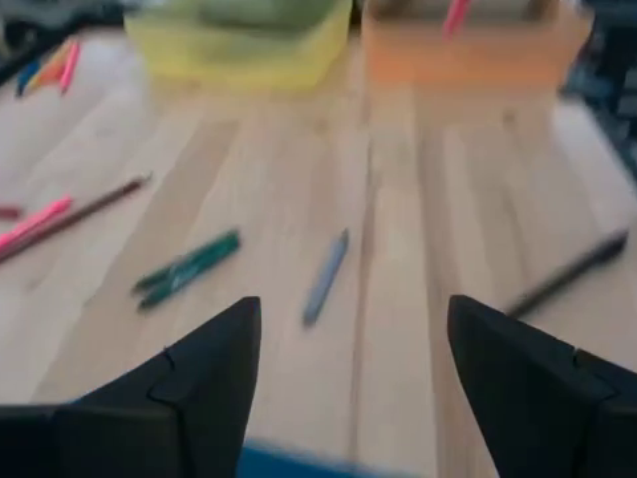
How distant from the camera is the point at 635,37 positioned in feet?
2.00

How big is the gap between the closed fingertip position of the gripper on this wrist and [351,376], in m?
0.16

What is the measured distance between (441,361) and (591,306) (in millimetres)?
114

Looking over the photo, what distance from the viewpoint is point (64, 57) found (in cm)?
61.3

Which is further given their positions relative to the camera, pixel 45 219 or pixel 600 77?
pixel 600 77

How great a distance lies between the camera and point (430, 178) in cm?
38.6

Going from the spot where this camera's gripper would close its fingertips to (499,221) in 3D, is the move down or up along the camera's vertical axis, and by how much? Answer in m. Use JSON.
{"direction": "up", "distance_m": 0.034}

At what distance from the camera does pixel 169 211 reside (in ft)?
1.21

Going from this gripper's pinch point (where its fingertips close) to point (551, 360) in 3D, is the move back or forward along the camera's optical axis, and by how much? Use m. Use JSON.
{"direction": "back", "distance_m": 0.039}

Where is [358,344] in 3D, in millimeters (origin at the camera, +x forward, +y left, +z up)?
(270, -25, -66)

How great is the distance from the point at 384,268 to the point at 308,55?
0.30 meters

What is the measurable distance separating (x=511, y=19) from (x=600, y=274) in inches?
18.00

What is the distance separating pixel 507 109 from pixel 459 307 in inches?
17.13

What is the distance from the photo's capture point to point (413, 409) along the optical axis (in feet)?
0.78

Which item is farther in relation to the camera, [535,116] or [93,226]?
[535,116]

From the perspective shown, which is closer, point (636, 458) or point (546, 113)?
point (636, 458)

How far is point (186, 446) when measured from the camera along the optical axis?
0.198 ft

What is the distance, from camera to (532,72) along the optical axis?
1.645ft

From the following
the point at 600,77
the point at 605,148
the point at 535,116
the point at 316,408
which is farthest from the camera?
the point at 600,77

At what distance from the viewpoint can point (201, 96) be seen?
0.52 metres

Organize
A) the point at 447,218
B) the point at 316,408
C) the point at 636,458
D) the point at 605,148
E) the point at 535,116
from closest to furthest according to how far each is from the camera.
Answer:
the point at 636,458, the point at 316,408, the point at 447,218, the point at 605,148, the point at 535,116

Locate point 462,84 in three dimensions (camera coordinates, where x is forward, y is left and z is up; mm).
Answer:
(515, -173, 185)

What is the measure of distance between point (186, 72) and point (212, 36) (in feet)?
0.22

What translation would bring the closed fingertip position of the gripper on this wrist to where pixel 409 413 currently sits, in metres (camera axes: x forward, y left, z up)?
(0.128, -0.041, -0.077)

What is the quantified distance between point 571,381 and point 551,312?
9.74 inches

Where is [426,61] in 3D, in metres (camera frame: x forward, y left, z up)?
(0.507, -0.128, 0.209)

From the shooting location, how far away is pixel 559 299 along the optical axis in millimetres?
288
